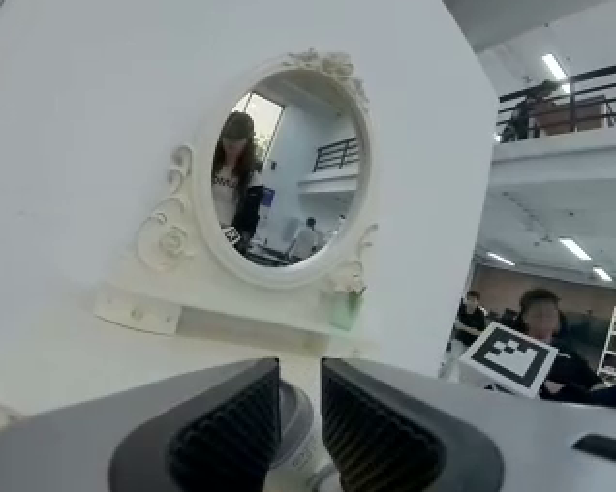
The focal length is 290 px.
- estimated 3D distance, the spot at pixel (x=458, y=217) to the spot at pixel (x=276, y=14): 0.99 meters
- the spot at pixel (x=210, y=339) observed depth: 0.65 meters
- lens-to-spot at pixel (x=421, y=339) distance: 1.08 meters
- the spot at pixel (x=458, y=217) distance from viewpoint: 1.10 meters
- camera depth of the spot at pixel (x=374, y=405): 0.08 meters
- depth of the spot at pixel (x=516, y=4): 2.87 meters
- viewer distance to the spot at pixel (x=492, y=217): 4.31 meters
